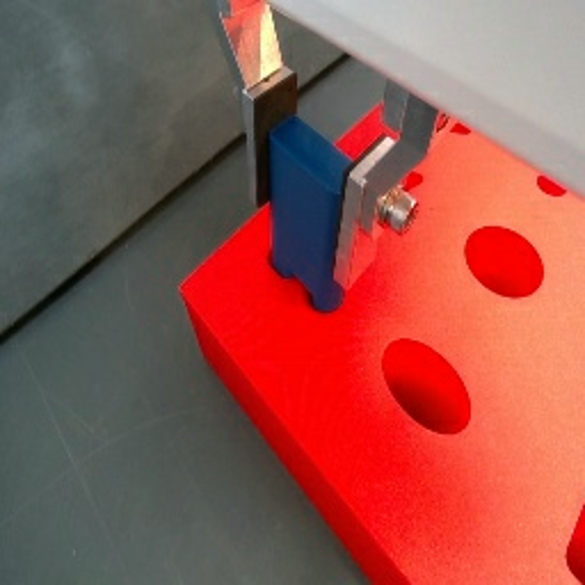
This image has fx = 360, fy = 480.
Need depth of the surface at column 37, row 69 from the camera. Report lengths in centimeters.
24.0
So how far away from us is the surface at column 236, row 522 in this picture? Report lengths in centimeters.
18.0
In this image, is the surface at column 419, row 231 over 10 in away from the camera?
no
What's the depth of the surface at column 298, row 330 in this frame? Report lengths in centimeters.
17.0
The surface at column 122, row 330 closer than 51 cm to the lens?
yes
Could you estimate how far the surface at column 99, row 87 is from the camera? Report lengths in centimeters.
25.8
